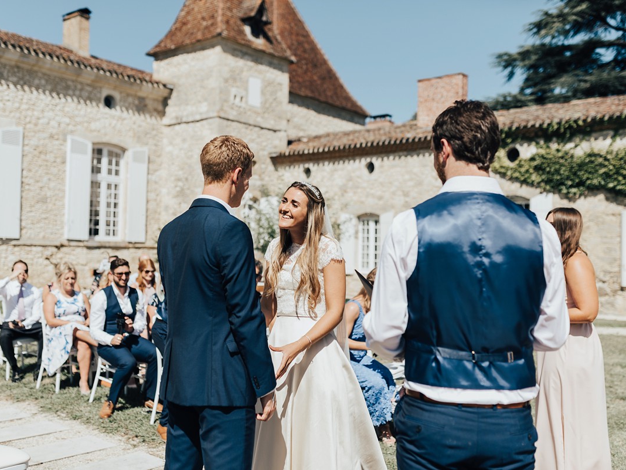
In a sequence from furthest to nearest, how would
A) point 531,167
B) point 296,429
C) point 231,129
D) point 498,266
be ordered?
point 231,129
point 531,167
point 296,429
point 498,266

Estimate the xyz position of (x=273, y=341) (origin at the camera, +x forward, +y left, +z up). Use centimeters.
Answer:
(334, 22, -60)

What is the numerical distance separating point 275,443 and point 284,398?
0.77 ft

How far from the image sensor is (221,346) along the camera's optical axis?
7.88 feet

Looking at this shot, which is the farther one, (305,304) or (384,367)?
(384,367)

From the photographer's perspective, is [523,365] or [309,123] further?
[309,123]

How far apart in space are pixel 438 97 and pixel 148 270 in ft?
44.3

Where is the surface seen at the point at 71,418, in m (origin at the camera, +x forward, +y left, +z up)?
(5.31, 2.15, -1.63)

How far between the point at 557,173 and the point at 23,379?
12991mm

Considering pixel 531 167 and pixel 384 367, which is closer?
pixel 384 367

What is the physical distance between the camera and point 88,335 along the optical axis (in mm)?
6415

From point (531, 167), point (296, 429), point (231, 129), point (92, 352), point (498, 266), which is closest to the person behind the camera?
point (498, 266)

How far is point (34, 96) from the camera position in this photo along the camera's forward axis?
1604 cm

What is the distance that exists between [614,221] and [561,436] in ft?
42.4

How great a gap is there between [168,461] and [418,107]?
17.3 meters

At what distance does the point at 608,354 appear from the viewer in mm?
9193

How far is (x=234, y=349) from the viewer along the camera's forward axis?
7.92ft

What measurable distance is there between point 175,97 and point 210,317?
17.9 meters

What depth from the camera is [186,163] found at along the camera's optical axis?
1877 centimetres

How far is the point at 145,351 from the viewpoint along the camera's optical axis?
19.1 ft

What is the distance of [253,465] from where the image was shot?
3167 millimetres

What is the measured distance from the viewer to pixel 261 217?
18698mm

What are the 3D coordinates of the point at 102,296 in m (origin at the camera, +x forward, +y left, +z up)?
(5.95, 2.10, -0.61)
